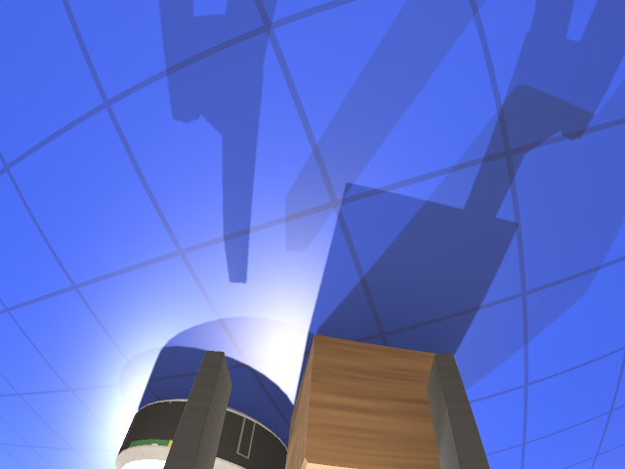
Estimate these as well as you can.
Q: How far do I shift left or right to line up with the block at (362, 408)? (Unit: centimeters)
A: About 1.1 centimeters right.
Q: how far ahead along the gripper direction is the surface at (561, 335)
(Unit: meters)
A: Close to 0.023 meters.
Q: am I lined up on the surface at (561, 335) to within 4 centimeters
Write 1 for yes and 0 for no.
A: 0
